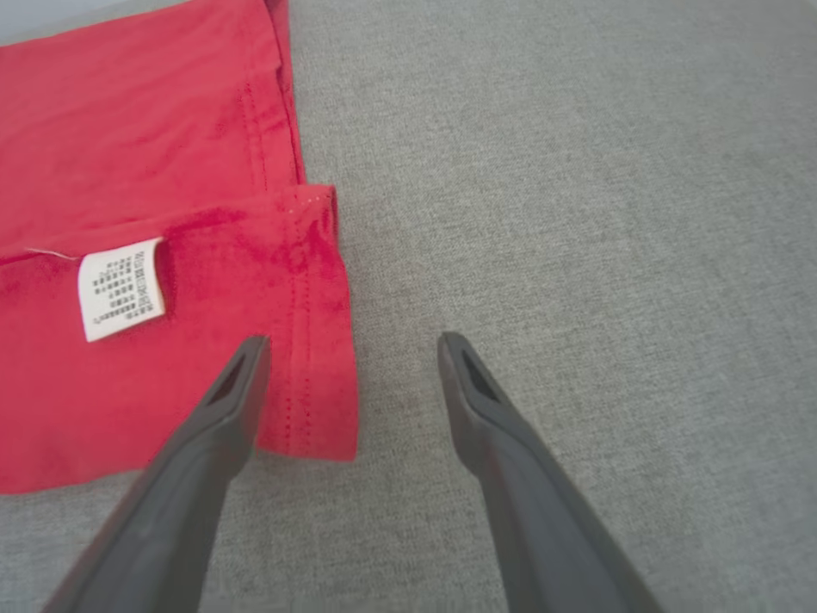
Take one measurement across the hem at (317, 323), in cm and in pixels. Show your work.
Physical size ~ 9.1 cm
Edge pixels: (305, 457), (330, 187)
Size in the image = sqrt((330 - 305)**2 + (457 - 187)**2) = 271 px
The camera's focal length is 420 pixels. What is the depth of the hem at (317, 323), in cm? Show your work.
Depth = focal length * physical size / size in the image = 420 * 9.1 / 271 = 14.1 cm
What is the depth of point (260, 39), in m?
0.192
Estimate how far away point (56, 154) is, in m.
0.173
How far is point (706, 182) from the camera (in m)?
0.148
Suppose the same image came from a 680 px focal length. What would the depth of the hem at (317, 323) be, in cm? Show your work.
Depth = focal length * physical size / size in the image = 680 * 9.1 / 271 = 22.8 cm
